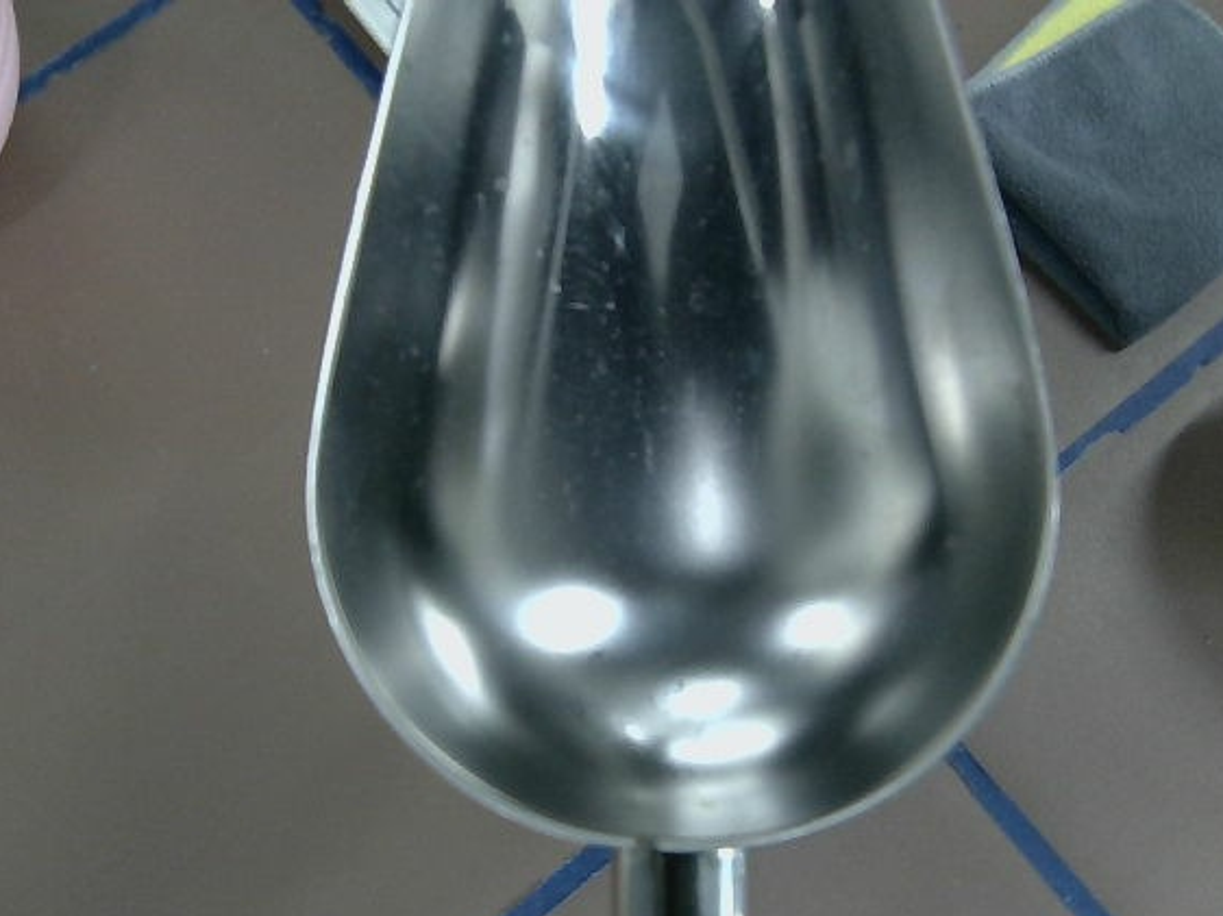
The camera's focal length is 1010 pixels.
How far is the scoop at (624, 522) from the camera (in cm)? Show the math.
True span ≈ 11.4 cm
Edge pixels: (310, 522), (1052, 522)
Span in the image = 1052 - 310 = 742 px
Depth = focal length · true span / span in the image = 1010 · 11.4 / 742 = 15.5 cm
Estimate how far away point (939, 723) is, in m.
0.15
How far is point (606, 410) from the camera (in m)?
0.16
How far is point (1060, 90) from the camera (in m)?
0.41
